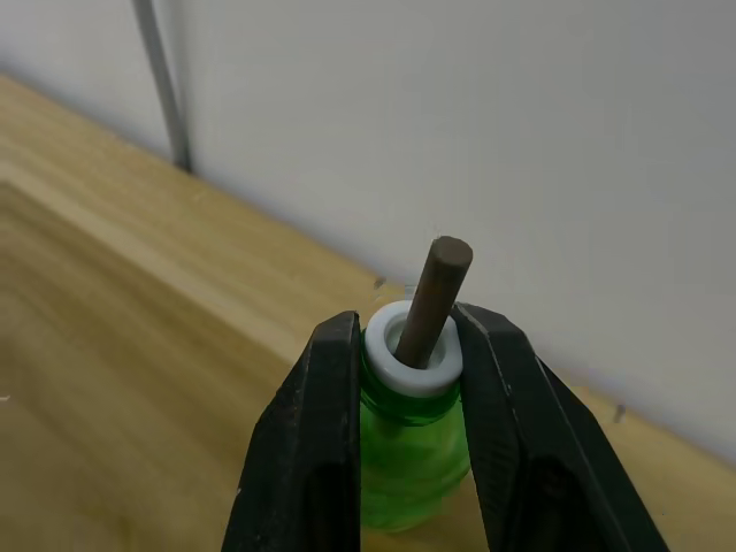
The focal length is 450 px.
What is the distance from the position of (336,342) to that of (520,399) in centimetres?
3.2

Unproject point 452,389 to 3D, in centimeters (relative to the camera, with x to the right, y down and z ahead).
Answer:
(1.6, 2.1, 8.5)

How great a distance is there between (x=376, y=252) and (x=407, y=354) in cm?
12.1

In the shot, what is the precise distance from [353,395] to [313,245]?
13.0 cm

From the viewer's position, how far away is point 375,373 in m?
0.085

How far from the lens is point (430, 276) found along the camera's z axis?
0.074m

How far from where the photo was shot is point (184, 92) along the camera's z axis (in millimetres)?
211

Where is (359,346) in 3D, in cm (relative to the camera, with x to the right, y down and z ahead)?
(-0.2, 1.3, 8.6)

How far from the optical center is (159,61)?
0.682 feet

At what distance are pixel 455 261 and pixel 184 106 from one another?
196mm

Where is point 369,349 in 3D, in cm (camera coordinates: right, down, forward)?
(0.0, 1.4, 8.7)

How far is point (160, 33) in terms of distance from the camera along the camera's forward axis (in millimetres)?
197

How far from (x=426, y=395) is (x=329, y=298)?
0.096 metres

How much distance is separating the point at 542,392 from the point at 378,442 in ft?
0.119

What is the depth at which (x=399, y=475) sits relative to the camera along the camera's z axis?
94 mm

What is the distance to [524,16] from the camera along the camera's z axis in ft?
0.400

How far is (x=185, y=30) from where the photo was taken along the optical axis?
18.8cm

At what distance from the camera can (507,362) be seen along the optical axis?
0.073 m
